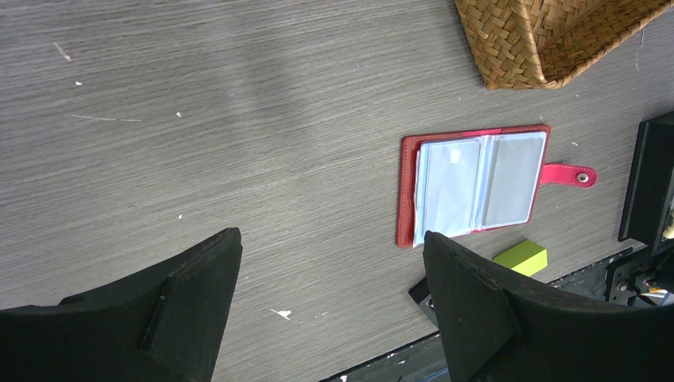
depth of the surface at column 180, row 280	0.091m
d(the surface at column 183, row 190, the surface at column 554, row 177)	0.353m
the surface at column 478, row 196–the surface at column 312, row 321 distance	0.196m
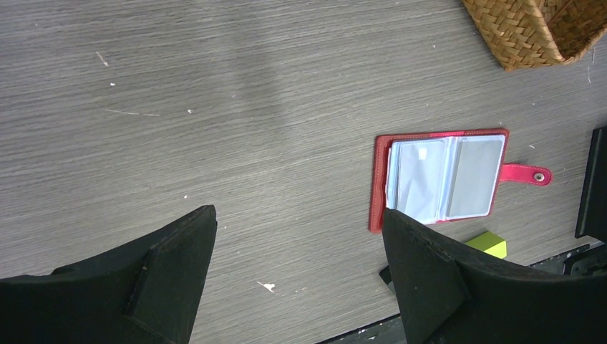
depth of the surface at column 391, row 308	0.377m
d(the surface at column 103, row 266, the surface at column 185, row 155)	0.190m
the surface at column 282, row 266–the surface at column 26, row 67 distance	0.259m
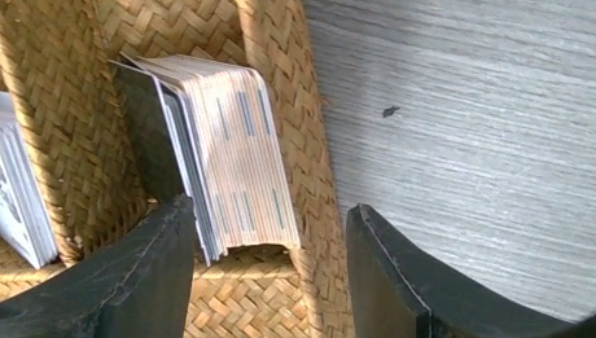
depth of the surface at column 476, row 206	0.226m
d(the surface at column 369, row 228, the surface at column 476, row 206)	0.122m
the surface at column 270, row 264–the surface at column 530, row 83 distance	0.113m
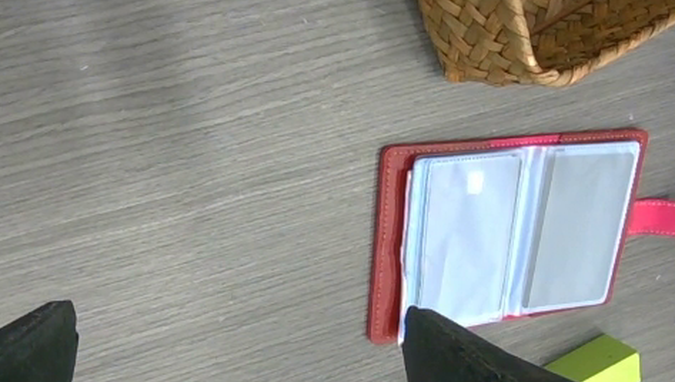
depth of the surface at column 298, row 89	0.272m
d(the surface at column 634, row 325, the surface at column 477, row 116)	0.196m
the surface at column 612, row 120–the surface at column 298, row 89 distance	0.182m
